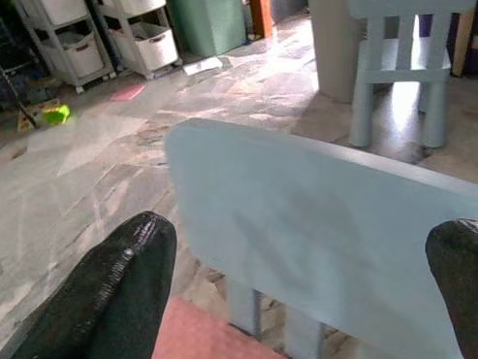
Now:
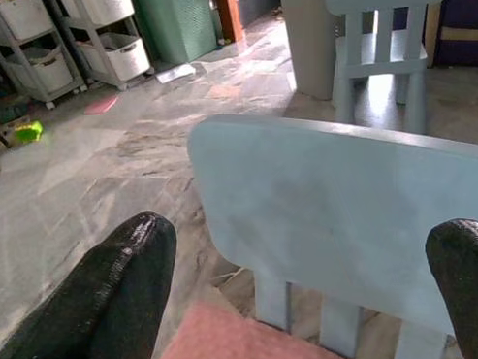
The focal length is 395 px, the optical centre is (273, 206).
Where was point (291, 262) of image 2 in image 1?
[256, 269]
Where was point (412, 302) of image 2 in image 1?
[366, 323]
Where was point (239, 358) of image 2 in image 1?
[201, 358]
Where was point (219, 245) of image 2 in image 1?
[193, 245]
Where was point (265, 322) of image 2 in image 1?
[235, 326]
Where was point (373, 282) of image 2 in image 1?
[330, 299]
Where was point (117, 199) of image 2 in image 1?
[130, 187]
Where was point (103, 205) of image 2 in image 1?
[116, 191]
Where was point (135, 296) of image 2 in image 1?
on the gripper
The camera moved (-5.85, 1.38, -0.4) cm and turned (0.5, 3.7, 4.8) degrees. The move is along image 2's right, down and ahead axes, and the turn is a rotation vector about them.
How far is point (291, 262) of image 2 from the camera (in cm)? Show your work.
Match in image 1: (256, 269)
Lens distortion: small
Without the rotation = (256, 269) rotated by (-0.5, -3.7, -4.8) degrees = (236, 275)
Parallax in x = 236 - 291 = -55 px
Pixels from centre = 236 - 273 = -37 px
Depth = (focal length × move right - pixels from centre × move ahead) / parallax = (395 × (-5.85) - (-37) × (-0.4)) / (-55) = (-2310.75 - 14.8) / (-55) = -2325.55 / (-55) = 42.3 cm
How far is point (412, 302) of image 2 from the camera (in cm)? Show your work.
Match in image 1: (366, 323)
Lens distortion: small
Without the rotation = (366, 323) rotated by (-0.5, -3.7, -4.8) degrees = (349, 318)
Parallax in x = 349 - 412 = -63 px
Pixels from centre = 349 - 273 = 76 px
Depth = (focal length × move right - pixels from centre × move ahead) / parallax = (395 × (-5.85) - 76 × (-0.4)) / (-63) = (-2310.75 - (-30.4)) / (-63) = -2280.35 / (-63) = 36.2 cm
